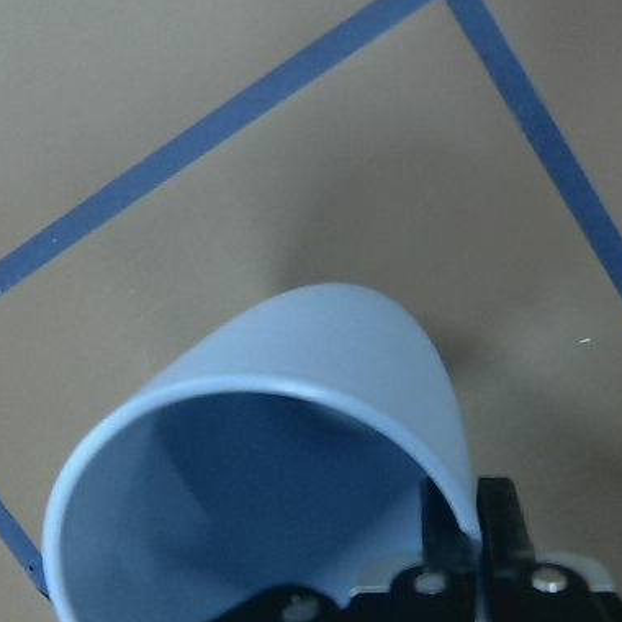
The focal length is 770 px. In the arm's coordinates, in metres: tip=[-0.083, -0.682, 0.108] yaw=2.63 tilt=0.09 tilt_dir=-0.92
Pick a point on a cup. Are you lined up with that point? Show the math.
Cup: pixel (265, 464)
Going straight down, the gripper lands at: (481, 396)
Gap right in the image ≈ -0.060 m
Gap up in the image ≈ -0.009 m
Image right, in the arm's axes = (cos(yaw), sin(yaw)) = (cos(2.63), sin(2.63)) = (-0.872, 0.490)
Image up, in the arm's axes = (-sin(yaw), cos(yaw)) = (-0.490, -0.872)
Move = gap right * image right + gap up * image up = -0.060 * (-0.872, 0.490) + (-0.009) * (-0.490, -0.872) = (0.057, -0.022) m
New position = tip + move = (-0.083, -0.682) + (0.057, -0.022) = (-0.026, -0.704) m
Distance to move = sqrt(0.057^2 + (-0.022)^2) = 0.061 m
Lined up (within 0.02 m)? 0.061 >= 0.02, so no
